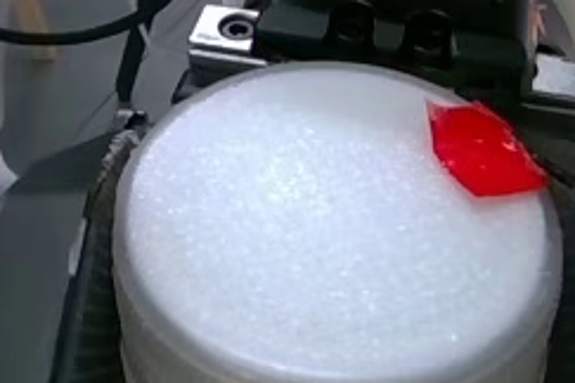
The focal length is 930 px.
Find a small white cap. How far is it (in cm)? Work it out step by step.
Pixel: (337, 315)
Opposite edges: (121, 309), (552, 309)
Size in pixels = 552 − 121 = 431 px
Actual size ≈ 3.3 cm
Distance from the camera = focal length × actual size ÷ size in pixels = 930 × 3.3 ÷ 431 = 7.1 cm
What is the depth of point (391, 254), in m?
0.073
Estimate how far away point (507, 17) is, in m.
0.116
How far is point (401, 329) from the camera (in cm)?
6.9
